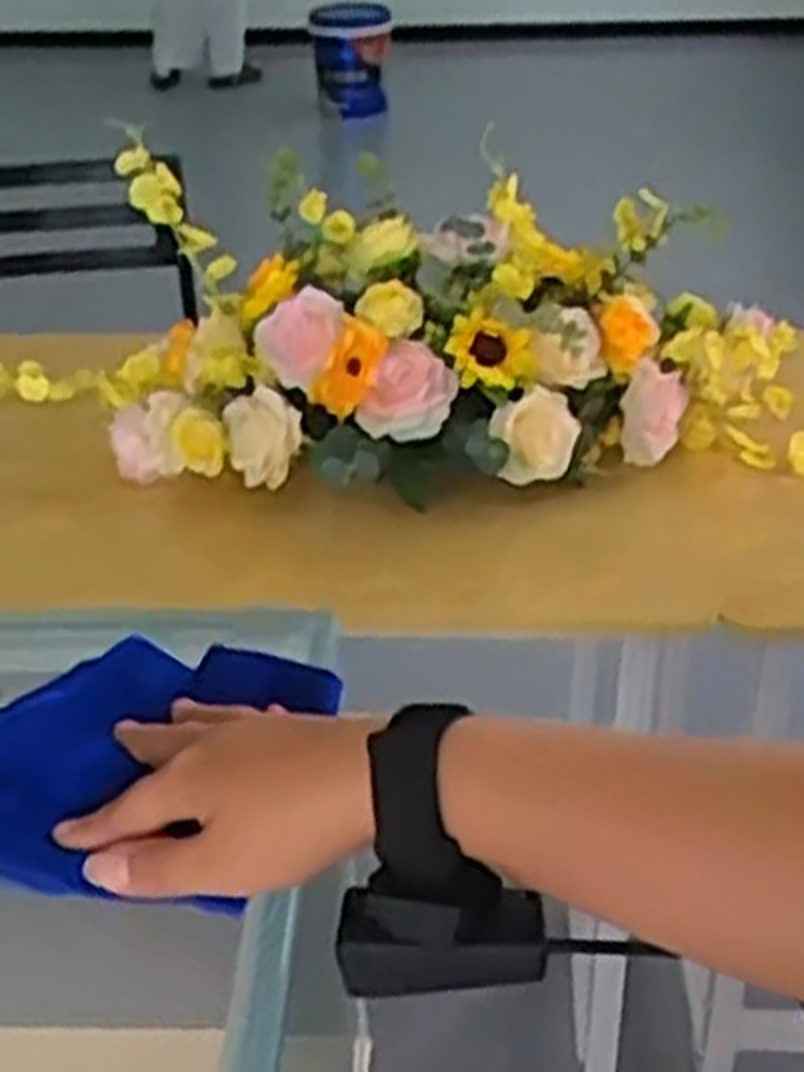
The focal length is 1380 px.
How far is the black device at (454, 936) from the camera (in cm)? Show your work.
Edge pixels: (335, 942), (545, 919)
Physical size ≈ 7.1 cm
Size in pixels = √((545 − 335)² + (942 − 919)²) = 211 px
Depth = focal length × physical size / size in pixels = 1380 × 7.1 / 211 = 46.4 cm
